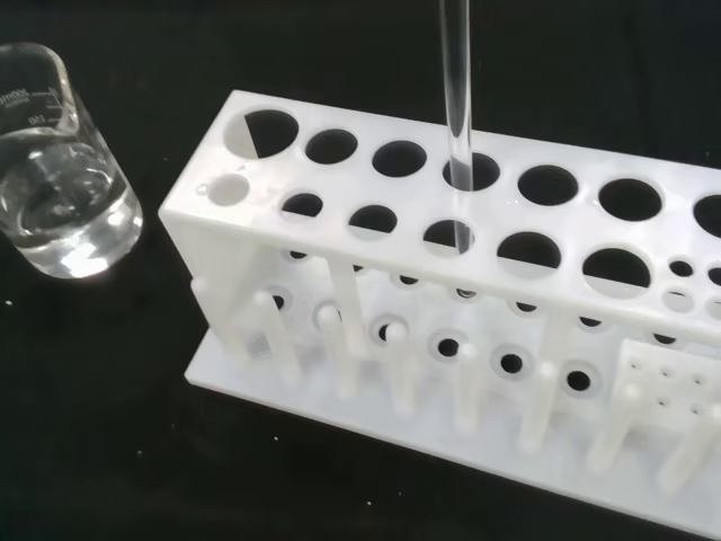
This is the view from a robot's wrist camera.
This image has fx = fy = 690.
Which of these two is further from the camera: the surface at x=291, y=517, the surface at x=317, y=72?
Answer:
surface at x=317, y=72
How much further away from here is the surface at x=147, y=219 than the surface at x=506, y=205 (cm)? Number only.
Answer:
13.2
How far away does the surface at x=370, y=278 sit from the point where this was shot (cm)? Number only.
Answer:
33.6
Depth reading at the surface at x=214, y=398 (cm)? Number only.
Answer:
31.4
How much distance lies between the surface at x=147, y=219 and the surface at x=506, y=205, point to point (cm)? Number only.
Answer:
21.5
